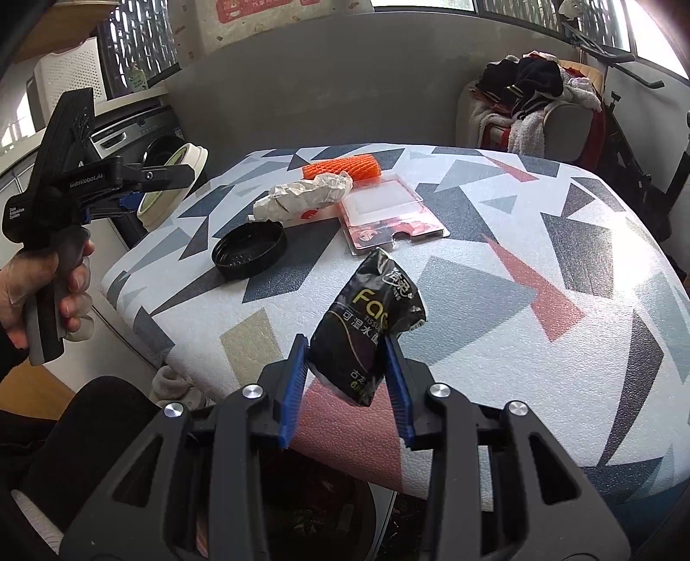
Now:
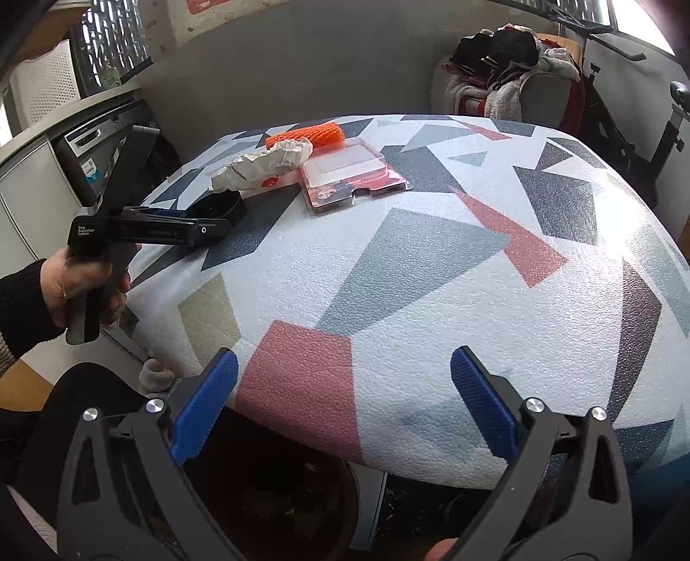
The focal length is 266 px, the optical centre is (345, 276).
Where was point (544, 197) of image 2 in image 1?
[568, 248]
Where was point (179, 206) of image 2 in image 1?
[211, 226]
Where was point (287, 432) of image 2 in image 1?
[334, 464]
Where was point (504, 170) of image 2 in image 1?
[533, 217]
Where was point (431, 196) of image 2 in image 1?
[466, 245]
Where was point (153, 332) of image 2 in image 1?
[191, 360]
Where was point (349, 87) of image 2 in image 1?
[376, 109]
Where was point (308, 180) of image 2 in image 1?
[348, 217]
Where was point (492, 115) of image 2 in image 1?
[516, 145]
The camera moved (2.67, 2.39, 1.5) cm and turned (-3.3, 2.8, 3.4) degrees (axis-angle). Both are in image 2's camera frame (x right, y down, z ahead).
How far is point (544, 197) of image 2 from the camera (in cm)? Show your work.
Match in image 1: (568, 248)
Lens distortion: too large to triangulate
Estimated depth ≈ 20.8 cm
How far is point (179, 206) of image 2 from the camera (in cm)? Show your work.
Match in image 1: (211, 226)
Lens distortion: too large to triangulate
Estimated depth ≈ 37.4 cm
